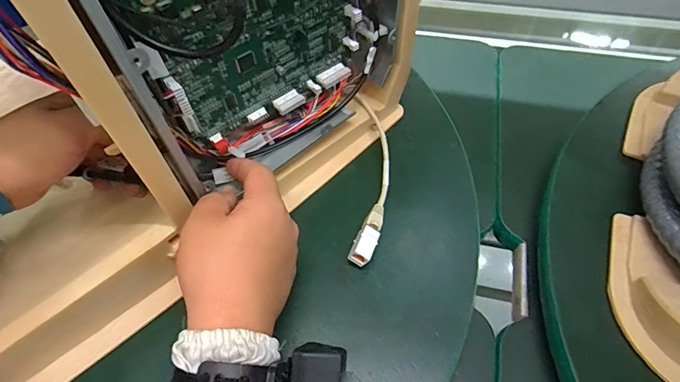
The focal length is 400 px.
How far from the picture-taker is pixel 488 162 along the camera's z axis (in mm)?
469

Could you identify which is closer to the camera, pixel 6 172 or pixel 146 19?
pixel 146 19

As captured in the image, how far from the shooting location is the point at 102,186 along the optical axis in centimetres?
35.9

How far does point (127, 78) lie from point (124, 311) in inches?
7.32

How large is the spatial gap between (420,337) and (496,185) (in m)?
0.22

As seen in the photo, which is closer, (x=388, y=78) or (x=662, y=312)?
(x=662, y=312)

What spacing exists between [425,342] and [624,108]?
35.0cm

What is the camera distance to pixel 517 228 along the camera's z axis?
421 mm

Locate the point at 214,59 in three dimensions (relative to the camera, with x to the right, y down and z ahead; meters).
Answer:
(-0.094, -0.099, 0.300)

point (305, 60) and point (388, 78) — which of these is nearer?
point (305, 60)

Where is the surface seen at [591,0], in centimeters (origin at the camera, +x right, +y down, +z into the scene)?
(50.3, -38.0, 79.3)

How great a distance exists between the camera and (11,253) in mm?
343

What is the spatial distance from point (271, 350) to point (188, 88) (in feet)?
0.65

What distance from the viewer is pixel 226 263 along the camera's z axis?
24.9 cm

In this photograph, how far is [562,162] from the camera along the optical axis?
0.41 metres

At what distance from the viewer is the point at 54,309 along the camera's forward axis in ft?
0.92

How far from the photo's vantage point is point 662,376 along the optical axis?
0.945 feet

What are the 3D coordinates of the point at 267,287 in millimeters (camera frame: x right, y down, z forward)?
(-47, 62, 257)

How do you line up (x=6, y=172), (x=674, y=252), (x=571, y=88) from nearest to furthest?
(x=6, y=172), (x=674, y=252), (x=571, y=88)

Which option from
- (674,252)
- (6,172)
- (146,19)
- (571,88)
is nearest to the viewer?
(146,19)

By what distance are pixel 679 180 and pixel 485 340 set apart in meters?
0.20

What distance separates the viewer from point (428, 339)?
0.31m

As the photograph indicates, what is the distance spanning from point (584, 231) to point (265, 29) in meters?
0.34
